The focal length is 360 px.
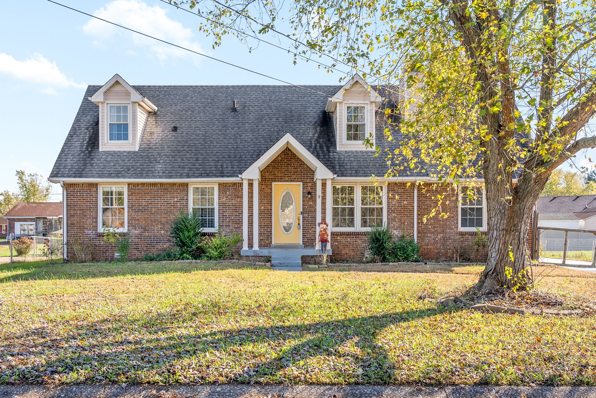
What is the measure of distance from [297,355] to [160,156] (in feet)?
36.9

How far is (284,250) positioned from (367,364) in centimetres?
836

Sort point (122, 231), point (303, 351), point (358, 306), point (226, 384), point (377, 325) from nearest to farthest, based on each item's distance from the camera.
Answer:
1. point (226, 384)
2. point (303, 351)
3. point (377, 325)
4. point (358, 306)
5. point (122, 231)

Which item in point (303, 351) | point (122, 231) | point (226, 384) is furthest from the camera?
point (122, 231)

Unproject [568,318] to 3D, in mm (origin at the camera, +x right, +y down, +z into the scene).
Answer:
(4497, 1981, 5965)

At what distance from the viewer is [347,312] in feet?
20.6

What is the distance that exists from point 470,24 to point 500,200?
3279 millimetres

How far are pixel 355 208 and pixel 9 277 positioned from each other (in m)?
10.8

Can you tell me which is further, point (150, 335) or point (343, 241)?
point (343, 241)

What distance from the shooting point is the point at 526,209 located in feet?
22.4

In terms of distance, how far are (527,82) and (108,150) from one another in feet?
44.8

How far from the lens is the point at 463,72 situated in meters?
7.34

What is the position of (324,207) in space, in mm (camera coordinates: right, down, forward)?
(983, 306, 13242)

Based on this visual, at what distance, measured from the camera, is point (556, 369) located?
13.5 ft

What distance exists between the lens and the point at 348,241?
13344 mm

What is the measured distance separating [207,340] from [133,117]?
1163cm

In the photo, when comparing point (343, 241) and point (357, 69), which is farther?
point (343, 241)

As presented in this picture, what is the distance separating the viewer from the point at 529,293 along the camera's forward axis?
685 centimetres

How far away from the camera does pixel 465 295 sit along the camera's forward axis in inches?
278

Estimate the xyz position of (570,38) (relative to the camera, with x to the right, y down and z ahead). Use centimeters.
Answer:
(462, -273, 609)

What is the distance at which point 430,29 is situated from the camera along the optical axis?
7133 mm

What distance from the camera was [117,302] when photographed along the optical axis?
6836 mm

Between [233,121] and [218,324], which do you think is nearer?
[218,324]
